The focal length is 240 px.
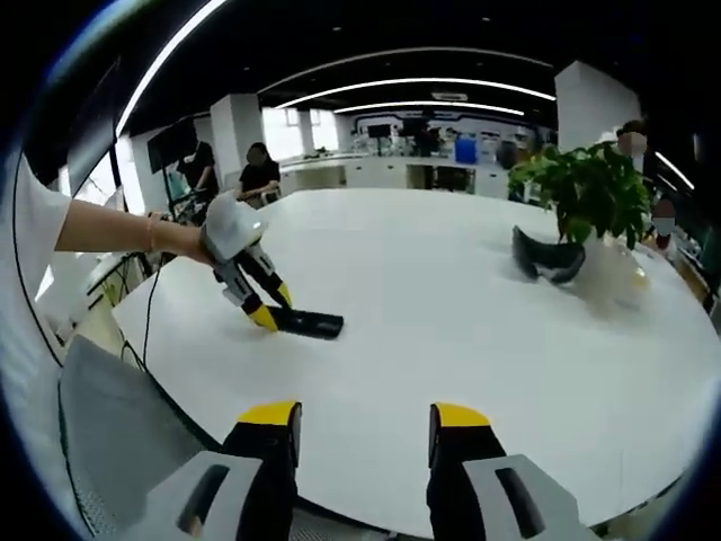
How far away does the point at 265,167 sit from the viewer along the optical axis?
1.91 meters

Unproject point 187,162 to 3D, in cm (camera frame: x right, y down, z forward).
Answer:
(-172.1, -123.5, 163.7)

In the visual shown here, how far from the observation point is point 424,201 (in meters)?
0.88

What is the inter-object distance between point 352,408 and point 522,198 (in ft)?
8.81

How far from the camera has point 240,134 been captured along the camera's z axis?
8.495 ft

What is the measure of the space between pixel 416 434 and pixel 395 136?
4.77m

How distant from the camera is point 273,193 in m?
2.07

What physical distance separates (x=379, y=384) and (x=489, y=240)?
0.49 meters

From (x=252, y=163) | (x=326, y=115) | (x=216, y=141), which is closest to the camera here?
(x=252, y=163)

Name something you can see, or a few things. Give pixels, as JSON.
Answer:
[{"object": "leafy green plant", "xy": [589, 189]}]

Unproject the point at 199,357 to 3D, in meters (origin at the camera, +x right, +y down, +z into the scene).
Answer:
(-0.257, 0.111, 0.303)

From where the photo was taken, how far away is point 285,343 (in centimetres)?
32.7

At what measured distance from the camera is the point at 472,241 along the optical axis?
21.57 inches

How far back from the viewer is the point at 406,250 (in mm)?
530

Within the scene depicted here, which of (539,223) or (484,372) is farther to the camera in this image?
(539,223)

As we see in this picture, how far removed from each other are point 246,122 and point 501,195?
3.56 metres

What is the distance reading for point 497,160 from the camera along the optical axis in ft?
7.69

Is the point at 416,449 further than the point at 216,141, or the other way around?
the point at 216,141
